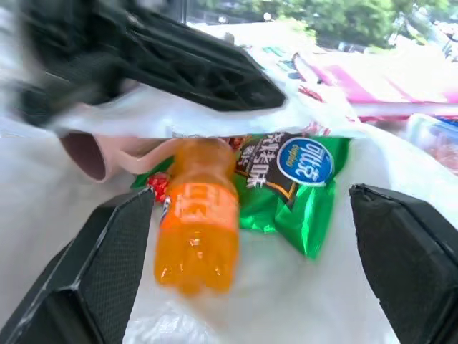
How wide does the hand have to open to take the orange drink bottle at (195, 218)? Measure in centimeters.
about 5cm
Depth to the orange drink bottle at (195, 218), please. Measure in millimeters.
about 174mm
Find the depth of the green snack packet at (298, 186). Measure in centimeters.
about 20cm
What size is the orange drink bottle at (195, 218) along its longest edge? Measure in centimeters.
about 11cm
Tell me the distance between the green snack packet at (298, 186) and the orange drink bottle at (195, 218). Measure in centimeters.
about 8cm
